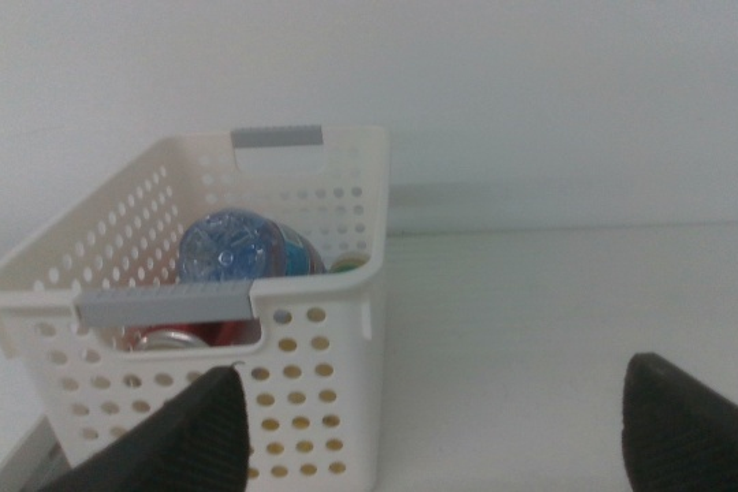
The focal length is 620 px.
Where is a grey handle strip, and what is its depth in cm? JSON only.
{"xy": [163, 304], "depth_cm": 25.2}
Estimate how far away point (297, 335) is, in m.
0.269
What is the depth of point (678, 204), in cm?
62.1
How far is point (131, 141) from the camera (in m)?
0.604
